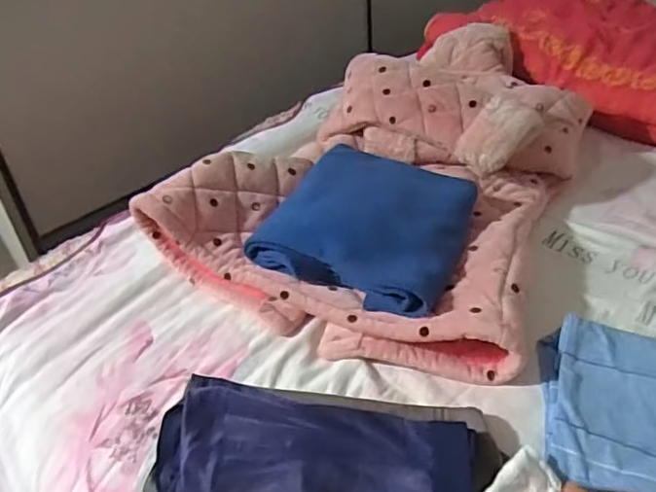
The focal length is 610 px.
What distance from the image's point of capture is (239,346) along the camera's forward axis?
0.64m

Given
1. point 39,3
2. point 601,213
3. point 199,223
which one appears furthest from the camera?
point 39,3

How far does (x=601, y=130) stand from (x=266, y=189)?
54.4cm

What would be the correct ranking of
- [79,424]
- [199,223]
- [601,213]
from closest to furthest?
1. [79,424]
2. [199,223]
3. [601,213]

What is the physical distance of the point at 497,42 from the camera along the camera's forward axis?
3.133ft

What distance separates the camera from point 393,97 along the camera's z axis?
2.687 feet

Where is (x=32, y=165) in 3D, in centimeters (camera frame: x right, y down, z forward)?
(-49.9, -13.6, 102.6)

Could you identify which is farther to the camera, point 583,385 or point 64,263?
point 64,263

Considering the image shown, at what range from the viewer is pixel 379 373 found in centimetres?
60.0

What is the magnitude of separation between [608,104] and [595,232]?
275 millimetres

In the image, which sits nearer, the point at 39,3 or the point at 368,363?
the point at 368,363

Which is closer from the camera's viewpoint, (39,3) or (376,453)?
(376,453)

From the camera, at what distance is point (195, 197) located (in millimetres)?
702

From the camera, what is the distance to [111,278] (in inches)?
29.02

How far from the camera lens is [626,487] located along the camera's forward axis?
47.1 cm

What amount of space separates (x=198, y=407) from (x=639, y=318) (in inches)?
17.72

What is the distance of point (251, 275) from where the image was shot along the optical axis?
27.07 inches

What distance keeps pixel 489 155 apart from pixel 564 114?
0.564ft

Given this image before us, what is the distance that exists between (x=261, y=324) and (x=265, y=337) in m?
0.02

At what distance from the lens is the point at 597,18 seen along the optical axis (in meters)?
1.07

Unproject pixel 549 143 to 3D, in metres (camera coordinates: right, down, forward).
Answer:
(0.293, -0.136, 0.802)

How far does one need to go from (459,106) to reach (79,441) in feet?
1.94

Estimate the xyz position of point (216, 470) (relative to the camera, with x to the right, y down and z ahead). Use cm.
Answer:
(-9.0, 18.1, 48.9)
